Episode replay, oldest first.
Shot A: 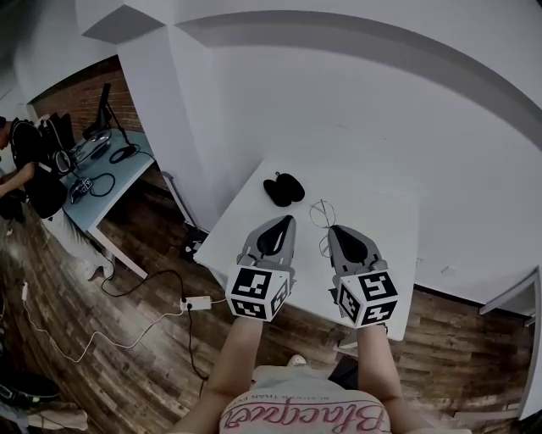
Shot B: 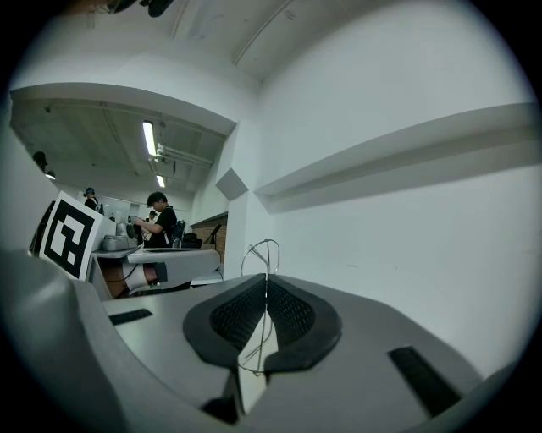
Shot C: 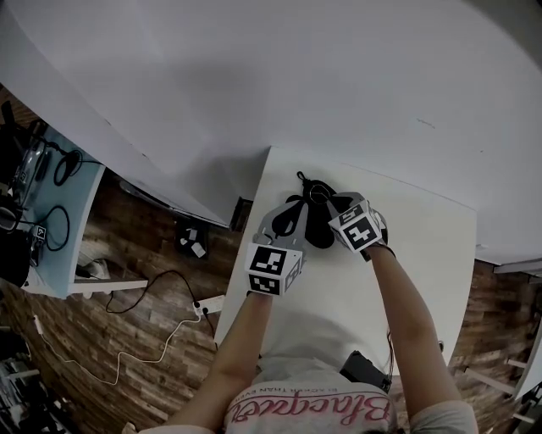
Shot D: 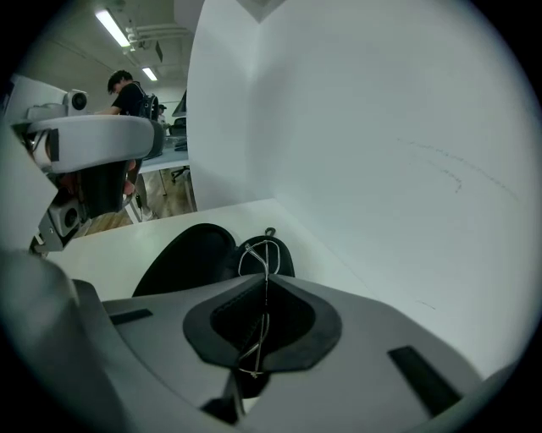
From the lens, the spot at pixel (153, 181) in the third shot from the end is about 416.4 cm away.
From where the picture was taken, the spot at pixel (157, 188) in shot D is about 170.2 cm away.
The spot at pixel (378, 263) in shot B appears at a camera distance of 38.2 cm.
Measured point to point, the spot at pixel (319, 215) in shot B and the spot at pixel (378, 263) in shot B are 34.2 cm apart.
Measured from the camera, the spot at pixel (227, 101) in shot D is 31.1 cm away.
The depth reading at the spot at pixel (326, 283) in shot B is 53.1 cm.
